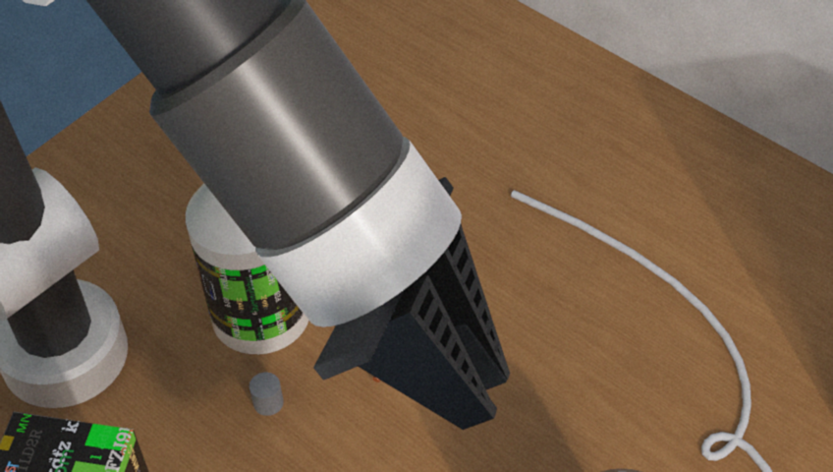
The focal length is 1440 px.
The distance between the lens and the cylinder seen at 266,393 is 34.7 inches.
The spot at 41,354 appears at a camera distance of 34.8 inches.
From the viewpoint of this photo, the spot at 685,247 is 38.0 inches away.
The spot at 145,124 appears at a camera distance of 41.6 inches.
